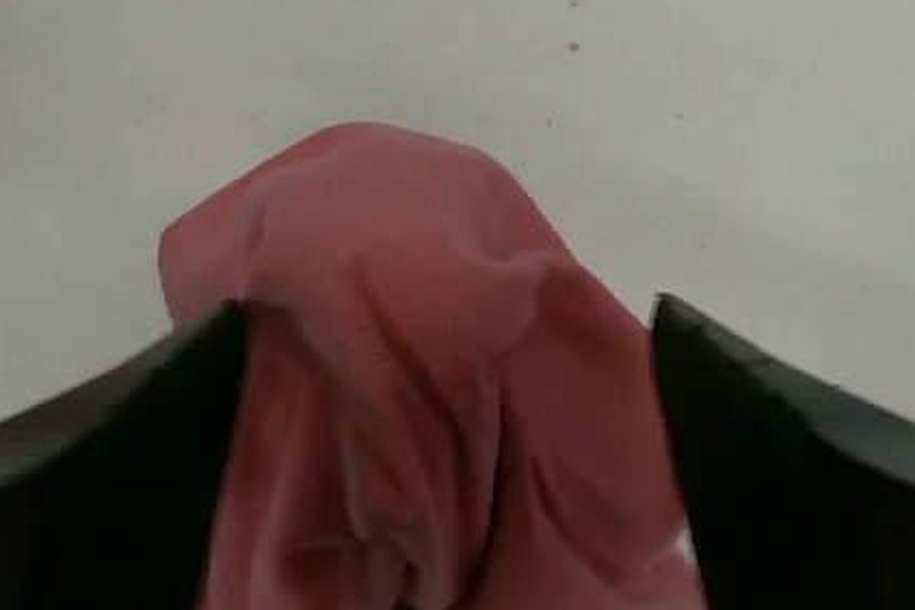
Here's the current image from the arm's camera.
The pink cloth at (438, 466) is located 3 cm from the end effector's fingertips.
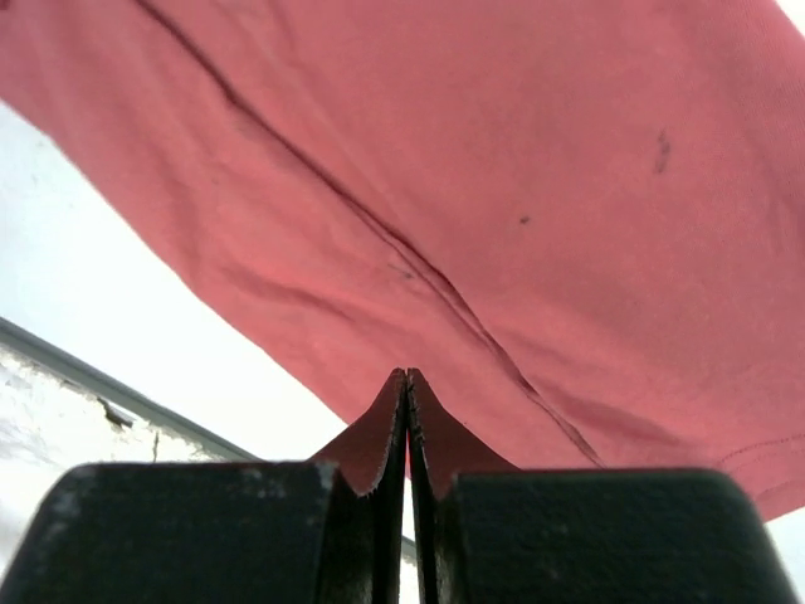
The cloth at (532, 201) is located 9 cm from the end effector's fingertips.
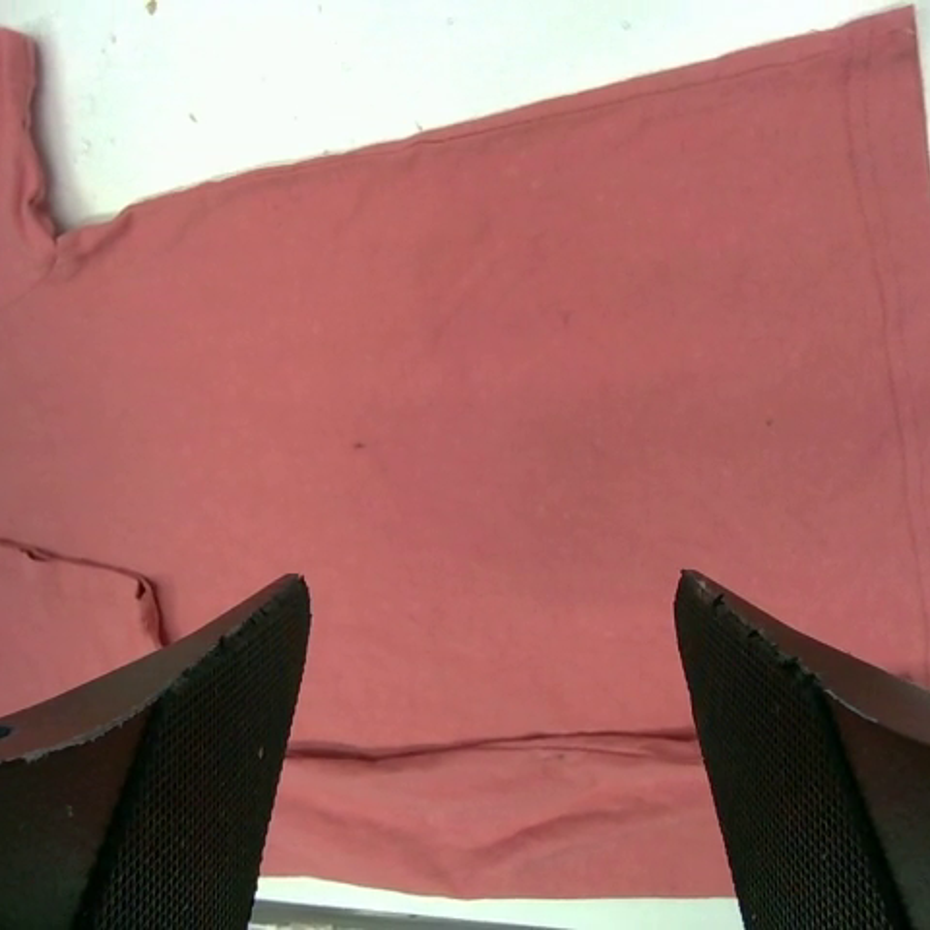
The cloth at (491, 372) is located 20 cm from the end effector's fingertips.
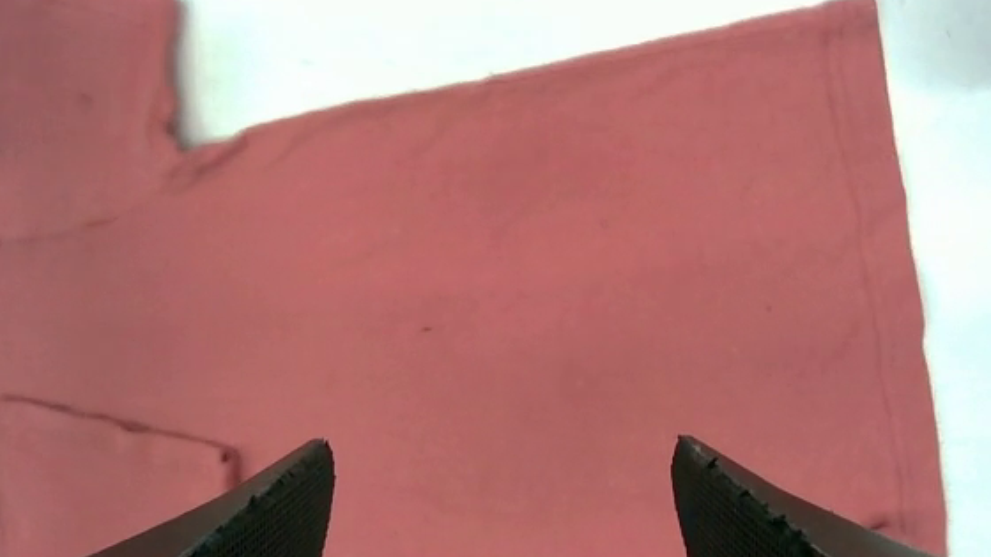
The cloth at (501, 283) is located 24 cm from the end effector's fingertips.
